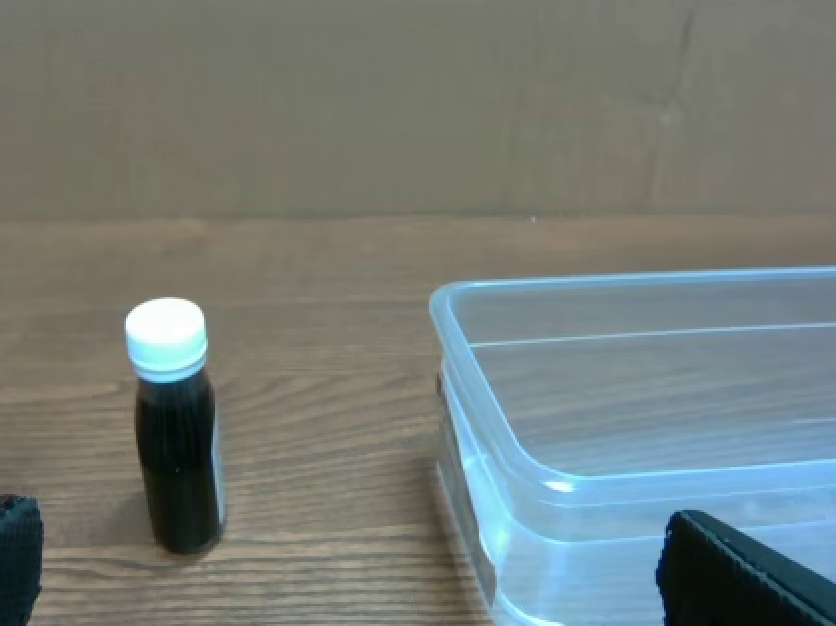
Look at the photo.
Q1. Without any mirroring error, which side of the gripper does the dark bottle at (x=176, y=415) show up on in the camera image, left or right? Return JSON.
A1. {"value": "left"}

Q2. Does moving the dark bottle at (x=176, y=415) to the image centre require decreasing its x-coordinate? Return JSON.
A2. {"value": "no"}

